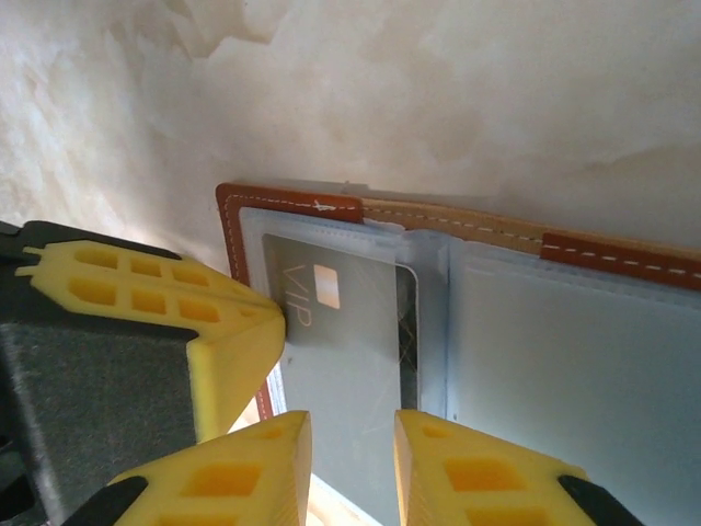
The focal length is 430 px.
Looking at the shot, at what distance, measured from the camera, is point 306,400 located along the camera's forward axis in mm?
136

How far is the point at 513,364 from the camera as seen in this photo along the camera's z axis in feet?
0.300

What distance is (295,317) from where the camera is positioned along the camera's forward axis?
12.7 centimetres

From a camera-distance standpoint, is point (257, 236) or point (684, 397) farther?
point (257, 236)

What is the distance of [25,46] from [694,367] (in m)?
0.268

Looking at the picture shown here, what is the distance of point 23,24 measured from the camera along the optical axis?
7.43 inches

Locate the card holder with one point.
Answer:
(613, 254)

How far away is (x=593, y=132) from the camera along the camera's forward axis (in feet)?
0.237

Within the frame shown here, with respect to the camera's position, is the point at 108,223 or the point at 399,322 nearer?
the point at 399,322

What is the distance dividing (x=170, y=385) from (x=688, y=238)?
0.103 meters

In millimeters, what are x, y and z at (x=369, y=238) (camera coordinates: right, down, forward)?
(4, -7, 100)

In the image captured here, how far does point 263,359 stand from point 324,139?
6.2 centimetres

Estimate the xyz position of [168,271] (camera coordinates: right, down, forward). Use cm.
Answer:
(-5.1, 0.1, 12.0)

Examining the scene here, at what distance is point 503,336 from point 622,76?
0.051 m

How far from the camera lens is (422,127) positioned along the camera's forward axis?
0.091 m

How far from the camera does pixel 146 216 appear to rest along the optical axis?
0.600ft

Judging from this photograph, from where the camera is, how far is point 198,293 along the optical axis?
4.54 inches

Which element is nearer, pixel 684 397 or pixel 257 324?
pixel 684 397
